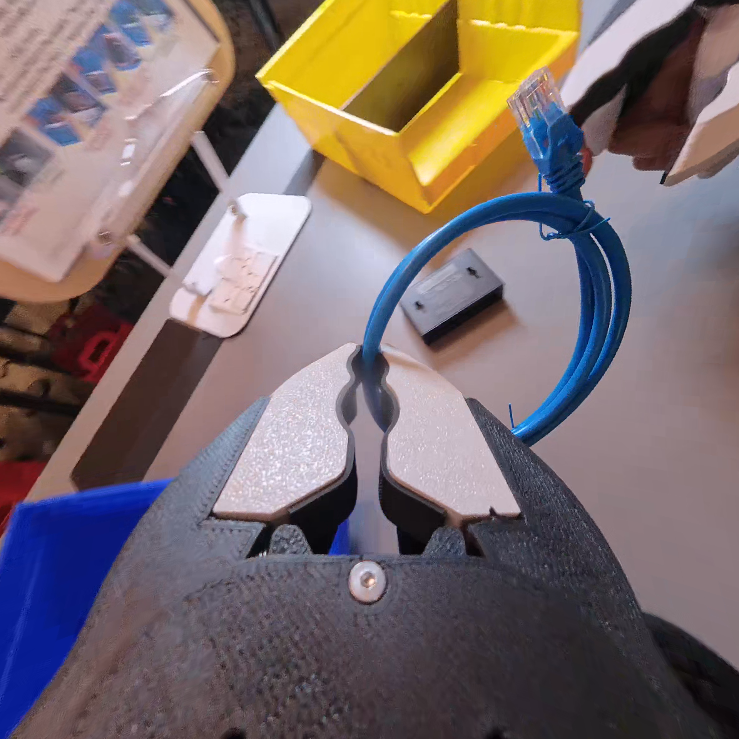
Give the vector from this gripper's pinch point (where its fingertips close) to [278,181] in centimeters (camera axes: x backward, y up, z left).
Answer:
(-33.7, 28.3, 14.2)

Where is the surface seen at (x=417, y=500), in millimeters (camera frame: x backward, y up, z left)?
(-67, -28, -10)

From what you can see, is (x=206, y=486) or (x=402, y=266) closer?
(x=206, y=486)

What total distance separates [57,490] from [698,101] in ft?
2.415

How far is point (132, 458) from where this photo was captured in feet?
1.290

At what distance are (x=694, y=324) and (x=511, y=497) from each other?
266mm

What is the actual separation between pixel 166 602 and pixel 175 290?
1.757 feet

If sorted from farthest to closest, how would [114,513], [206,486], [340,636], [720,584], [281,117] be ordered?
[281,117], [114,513], [720,584], [206,486], [340,636]

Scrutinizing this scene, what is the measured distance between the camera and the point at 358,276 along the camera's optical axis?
1.177 feet

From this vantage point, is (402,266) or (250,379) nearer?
(402,266)

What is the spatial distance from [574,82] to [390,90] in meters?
0.280

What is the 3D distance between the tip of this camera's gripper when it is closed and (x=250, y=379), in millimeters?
262

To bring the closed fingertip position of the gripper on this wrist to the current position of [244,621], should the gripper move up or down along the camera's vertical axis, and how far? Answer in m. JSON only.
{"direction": "down", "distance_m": 0.046}

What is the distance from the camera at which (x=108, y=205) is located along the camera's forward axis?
272 millimetres

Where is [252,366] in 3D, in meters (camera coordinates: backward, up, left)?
(-0.372, 0.003, 0.140)

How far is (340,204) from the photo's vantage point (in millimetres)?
411

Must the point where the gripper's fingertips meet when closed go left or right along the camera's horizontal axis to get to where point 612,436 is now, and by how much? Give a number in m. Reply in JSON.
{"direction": "right", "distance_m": 0.174}

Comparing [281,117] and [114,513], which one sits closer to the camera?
[114,513]

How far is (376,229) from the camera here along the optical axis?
14.65 inches

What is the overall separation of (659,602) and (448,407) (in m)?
0.219

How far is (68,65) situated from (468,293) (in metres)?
0.375

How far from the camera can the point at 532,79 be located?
0.319ft

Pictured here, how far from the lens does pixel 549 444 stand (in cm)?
23.4

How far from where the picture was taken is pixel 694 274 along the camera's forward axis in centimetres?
23.6

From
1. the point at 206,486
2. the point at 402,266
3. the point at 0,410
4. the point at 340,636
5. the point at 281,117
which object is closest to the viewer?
the point at 340,636

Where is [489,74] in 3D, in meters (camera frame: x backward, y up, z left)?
(-0.378, 0.360, -0.146)

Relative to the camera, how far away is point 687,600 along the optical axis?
18.2 centimetres
